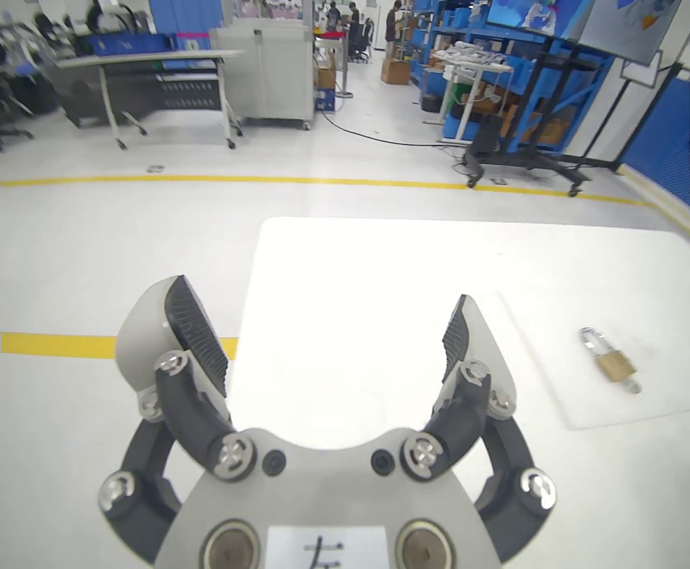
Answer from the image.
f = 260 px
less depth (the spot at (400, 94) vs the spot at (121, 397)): spot at (121, 397)
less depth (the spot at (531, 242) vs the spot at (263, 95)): spot at (531, 242)
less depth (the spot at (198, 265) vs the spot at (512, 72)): spot at (198, 265)
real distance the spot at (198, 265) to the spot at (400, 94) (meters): 4.8
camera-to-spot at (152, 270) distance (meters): 1.4
